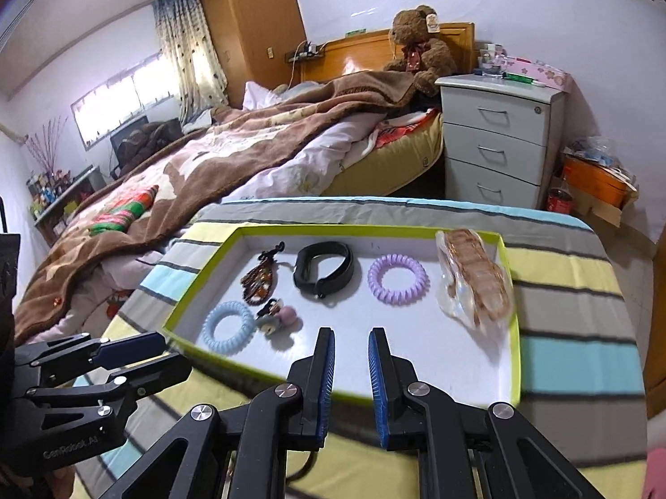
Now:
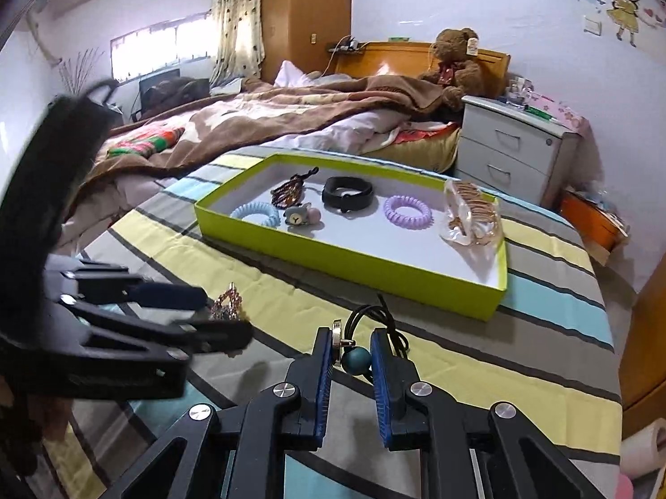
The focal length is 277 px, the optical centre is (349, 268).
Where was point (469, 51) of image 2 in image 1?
[430, 29]
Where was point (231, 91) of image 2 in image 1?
[202, 125]
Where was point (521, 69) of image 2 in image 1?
[488, 35]
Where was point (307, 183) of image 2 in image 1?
[278, 257]
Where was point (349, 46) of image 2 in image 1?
[308, 51]
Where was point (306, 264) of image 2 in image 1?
hidden
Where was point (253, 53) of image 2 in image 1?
[215, 82]
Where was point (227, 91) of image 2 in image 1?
[198, 126]
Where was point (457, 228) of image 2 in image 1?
[457, 299]
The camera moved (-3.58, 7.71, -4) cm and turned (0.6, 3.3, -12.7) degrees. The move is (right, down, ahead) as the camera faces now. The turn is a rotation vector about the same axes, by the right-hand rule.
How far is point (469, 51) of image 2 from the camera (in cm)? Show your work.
In image 1: (430, 29)
Lens distortion: too large to triangulate
Depth by eye ≈ 82.2 cm
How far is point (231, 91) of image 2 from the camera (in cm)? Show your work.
In image 1: (202, 125)
Lens distortion: too large to triangulate
Depth by eye ≈ 192.5 cm
